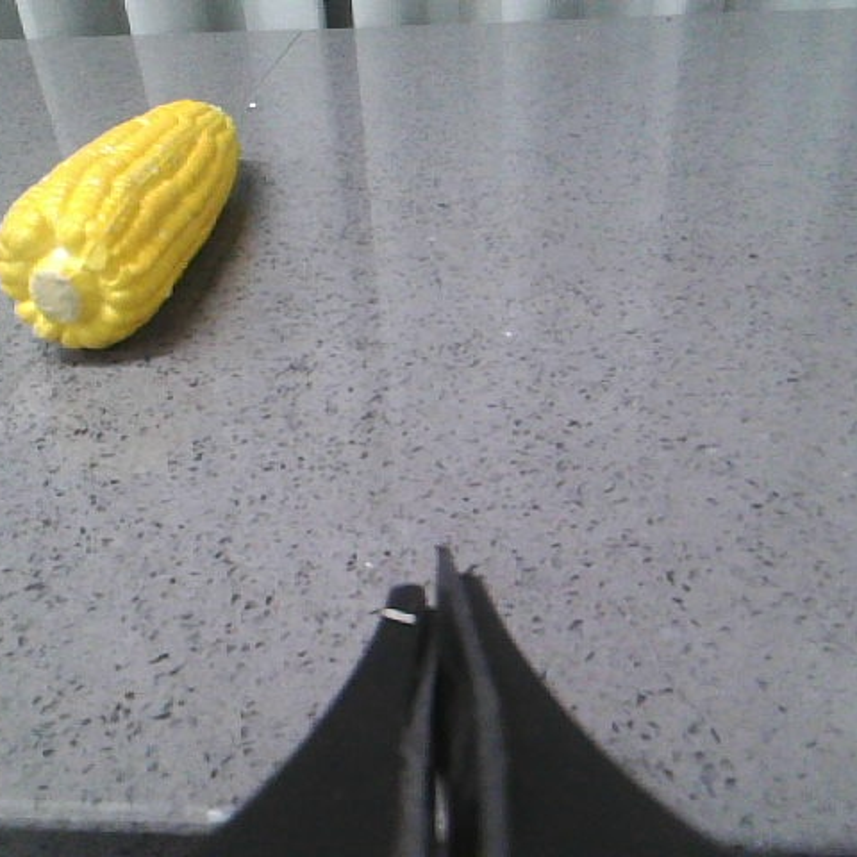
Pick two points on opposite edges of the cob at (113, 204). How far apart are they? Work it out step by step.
Real span: about 5.2 cm
Opposite edges: (73, 154), (178, 283)
Apparent span = sqrt((178 - 73)^2 + (283 - 154)^2) = 166 px
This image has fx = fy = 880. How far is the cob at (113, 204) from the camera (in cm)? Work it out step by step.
Distance = focal length * real span / apparent span = 880 * 5.2 / 166 = 27.6 cm
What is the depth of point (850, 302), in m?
0.28
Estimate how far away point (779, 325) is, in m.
0.27
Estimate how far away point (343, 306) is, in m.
0.30
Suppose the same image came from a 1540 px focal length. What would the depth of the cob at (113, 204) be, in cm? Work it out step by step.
Distance = focal length * real span / apparent span = 1540 * 5.2 / 166 = 48.2 cm
